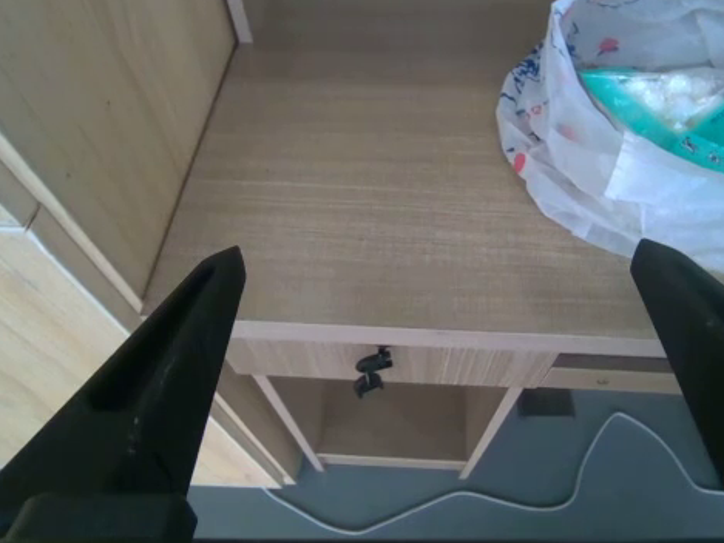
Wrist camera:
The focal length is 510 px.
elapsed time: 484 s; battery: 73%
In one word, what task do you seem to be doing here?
Unclear
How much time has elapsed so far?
The elapsed time is 484 s.
the depth at the point at (x=19, y=300)? Give it in cm. A rough figure will do.
34 cm.
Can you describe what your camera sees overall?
I see a light wooden desk or shelf surface from above, with a white patterned plastic bag holding a teal and white package on the right. My two dark gripper fingers reach in from the left and right sides. Below the surface there is an open wooden compartment and a grey floor with a pale cable running across it.
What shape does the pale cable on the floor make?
A wavy, curving line
